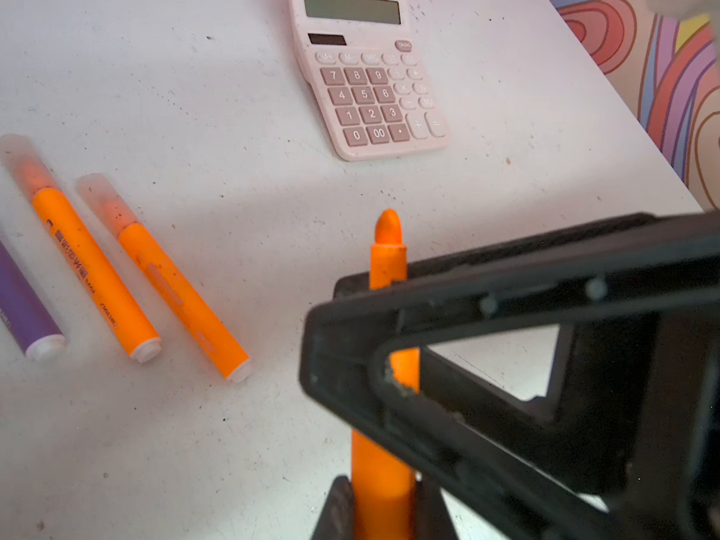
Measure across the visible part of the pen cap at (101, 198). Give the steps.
Physical size: about 3.7 cm
Endpoints: (84, 176), (125, 227)
Size in the image = sqrt((125 - 84)^2 + (227 - 176)^2) = 65 px
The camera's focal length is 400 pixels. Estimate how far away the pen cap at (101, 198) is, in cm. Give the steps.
Distance = focal length * physical size / size in the image = 400 * 3.7 / 65 = 22.8 cm
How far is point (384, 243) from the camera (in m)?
0.094
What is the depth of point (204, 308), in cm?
21.6
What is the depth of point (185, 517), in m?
0.186
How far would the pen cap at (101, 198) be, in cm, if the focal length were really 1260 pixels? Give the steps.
Distance = focal length * physical size / size in the image = 1260 * 3.7 / 65 = 71.7 cm
